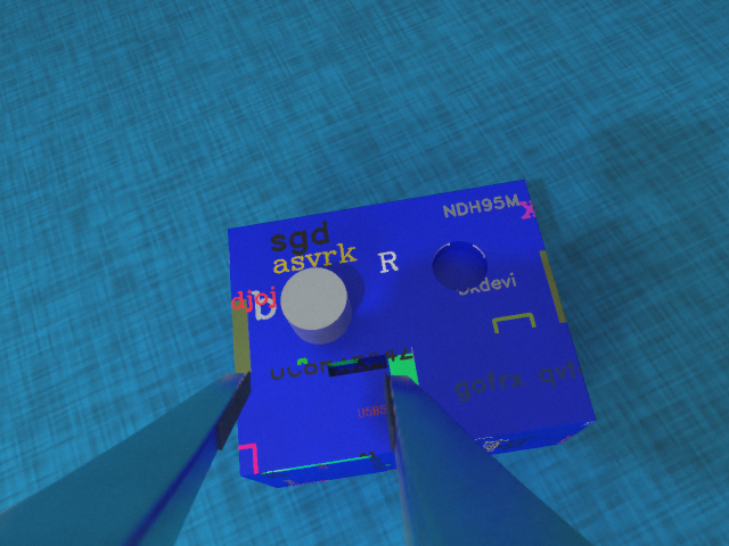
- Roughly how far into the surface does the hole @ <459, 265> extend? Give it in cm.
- 0.8cm
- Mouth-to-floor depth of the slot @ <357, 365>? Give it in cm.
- 1.0cm
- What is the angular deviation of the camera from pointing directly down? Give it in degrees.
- 24°
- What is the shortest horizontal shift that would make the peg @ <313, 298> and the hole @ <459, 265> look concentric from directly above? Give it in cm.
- 6.0cm
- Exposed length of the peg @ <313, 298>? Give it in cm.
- 1.8cm
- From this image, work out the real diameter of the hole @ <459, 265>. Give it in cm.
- 2.2cm
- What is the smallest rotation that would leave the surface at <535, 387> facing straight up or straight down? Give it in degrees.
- 0°
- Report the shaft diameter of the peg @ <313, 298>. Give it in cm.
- 2.5cm
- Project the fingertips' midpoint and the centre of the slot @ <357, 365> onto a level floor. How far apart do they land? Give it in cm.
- 2.3cm
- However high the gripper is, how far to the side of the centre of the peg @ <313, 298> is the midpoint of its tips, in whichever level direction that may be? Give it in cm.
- 4.6cm
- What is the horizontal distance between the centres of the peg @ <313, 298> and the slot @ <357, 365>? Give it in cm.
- 2.6cm
